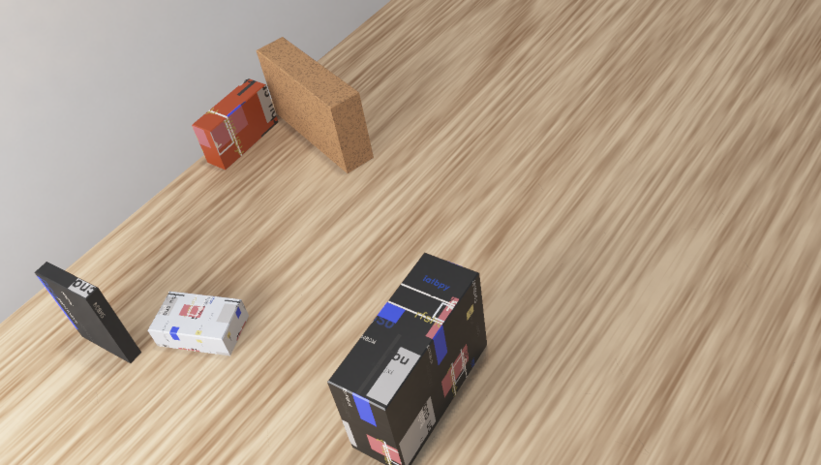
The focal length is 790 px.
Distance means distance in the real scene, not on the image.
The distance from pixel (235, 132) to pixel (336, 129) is 11.1 cm.
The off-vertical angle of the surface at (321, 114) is 0°.
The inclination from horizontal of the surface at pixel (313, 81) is 0°.
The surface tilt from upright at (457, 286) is 90°.
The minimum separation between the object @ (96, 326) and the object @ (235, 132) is 18.3 cm.
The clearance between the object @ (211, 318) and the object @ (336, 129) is 16.2 cm.
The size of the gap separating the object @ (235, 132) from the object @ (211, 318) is 15.5 cm.
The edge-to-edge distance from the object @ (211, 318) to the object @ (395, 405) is 12.1 cm.
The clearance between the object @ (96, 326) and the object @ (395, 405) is 18.5 cm.
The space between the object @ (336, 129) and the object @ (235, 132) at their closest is 0.6 cm.
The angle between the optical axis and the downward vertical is 44°.
